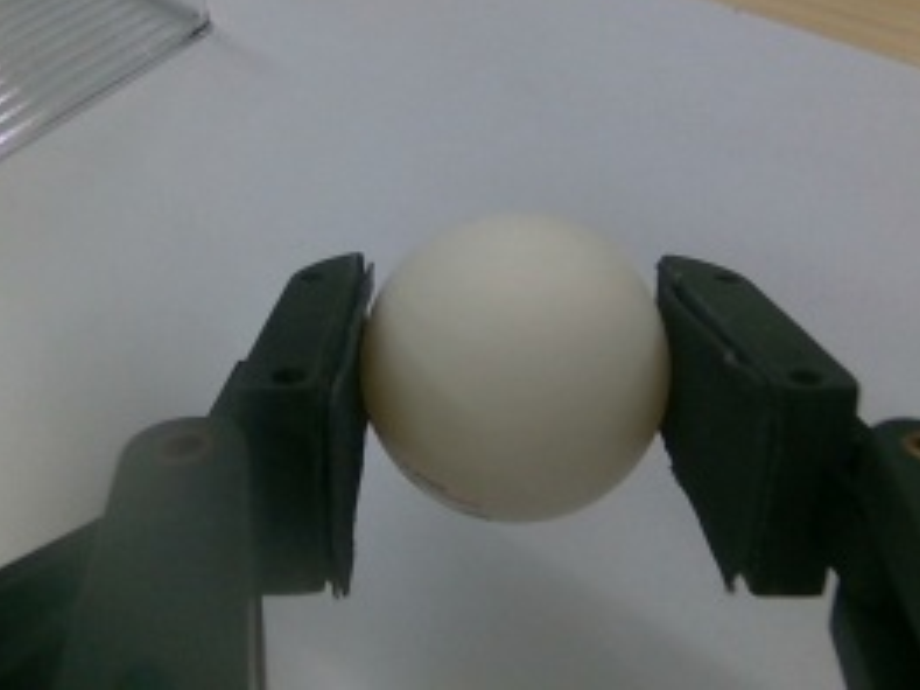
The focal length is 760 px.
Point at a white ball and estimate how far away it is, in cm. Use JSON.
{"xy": [512, 341], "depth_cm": 7.0}
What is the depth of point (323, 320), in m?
0.08
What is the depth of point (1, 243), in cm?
23.1
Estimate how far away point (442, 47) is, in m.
0.28
